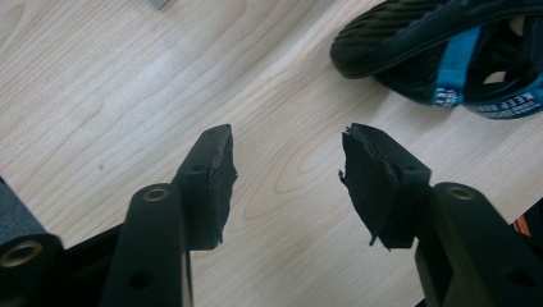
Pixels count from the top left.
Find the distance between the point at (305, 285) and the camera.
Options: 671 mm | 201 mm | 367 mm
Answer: 201 mm
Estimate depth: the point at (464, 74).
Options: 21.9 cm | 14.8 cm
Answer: 14.8 cm
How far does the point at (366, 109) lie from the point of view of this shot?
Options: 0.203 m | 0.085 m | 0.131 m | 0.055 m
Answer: 0.203 m
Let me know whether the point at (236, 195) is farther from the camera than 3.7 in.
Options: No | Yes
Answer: Yes
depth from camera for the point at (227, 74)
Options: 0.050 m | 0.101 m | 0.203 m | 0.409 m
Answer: 0.203 m
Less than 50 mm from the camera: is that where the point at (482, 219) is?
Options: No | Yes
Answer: No
